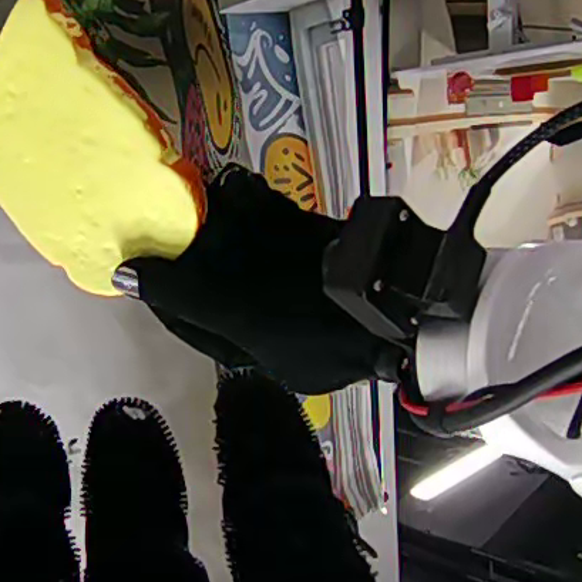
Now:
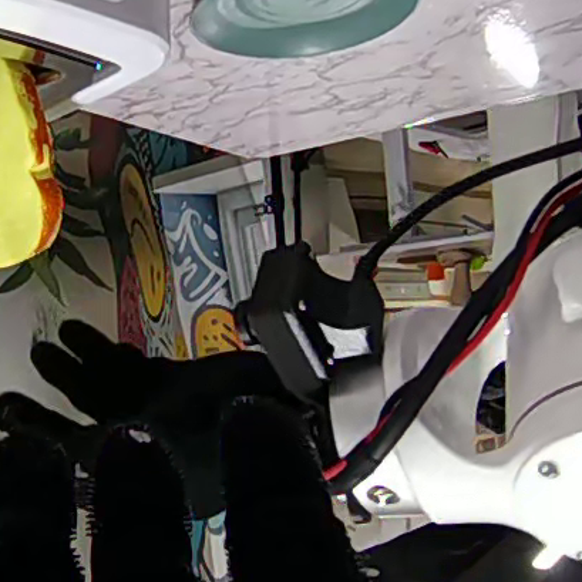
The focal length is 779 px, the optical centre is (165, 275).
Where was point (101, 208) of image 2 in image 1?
[163, 34]
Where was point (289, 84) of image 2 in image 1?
out of view
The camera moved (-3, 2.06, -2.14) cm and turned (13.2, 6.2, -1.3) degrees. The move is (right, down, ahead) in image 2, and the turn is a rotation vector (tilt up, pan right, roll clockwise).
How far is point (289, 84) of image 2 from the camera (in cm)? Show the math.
Same point in image 1: out of view, so can't triangulate
Depth: about 86.9 cm
